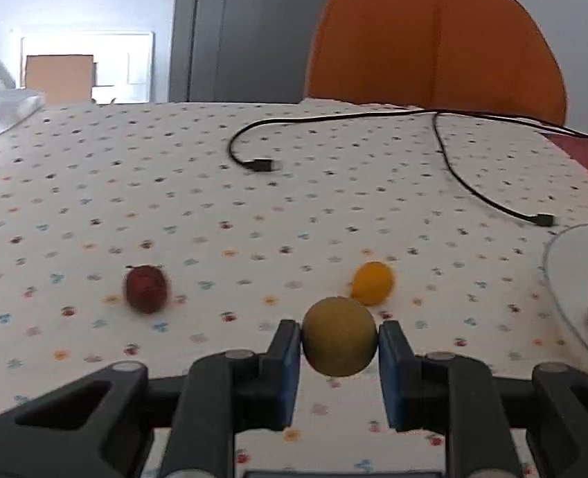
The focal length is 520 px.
What's the z-distance of the point at (182, 41) from the camera? In cm, please. No need to be exact. Answer: 161 cm.
The point at (239, 277) and the point at (366, 371): distance? In cm, please. No need to be exact. Answer: 10 cm.
what is distance of the point at (366, 371) to the camera
In cm, please. No need to be exact. Answer: 25 cm.
The point at (468, 440) or the point at (95, 250), farther from camera? Answer: The point at (95, 250).
Checking: how far is the point at (426, 225) from my camera right now? In cm, please. No need to be exact. Answer: 38 cm.
How far does the camera sit from the point at (50, 176)? In cm, please. No need to be exact. Answer: 37 cm.
Using depth, how far is the point at (182, 41) from the point at (95, 250)? In cm, please. No need to be exact. Answer: 148 cm.
Need depth of the point at (239, 277) from the camera. In cm, please. No need to be exact. Answer: 30 cm.
